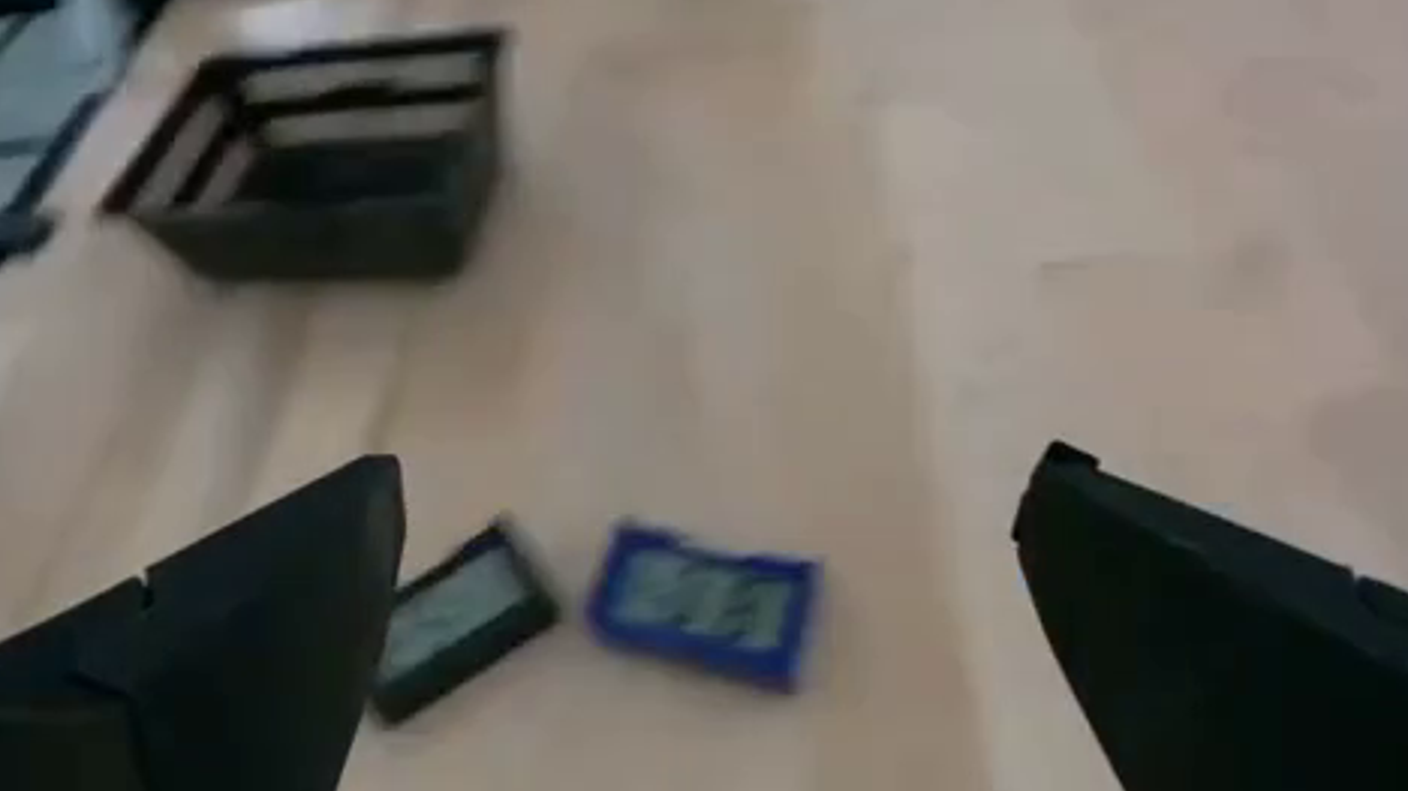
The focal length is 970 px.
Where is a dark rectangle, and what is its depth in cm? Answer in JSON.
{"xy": [458, 615], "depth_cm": 28.8}
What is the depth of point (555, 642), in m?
0.289
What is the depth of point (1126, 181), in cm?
35.9
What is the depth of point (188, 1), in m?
0.616
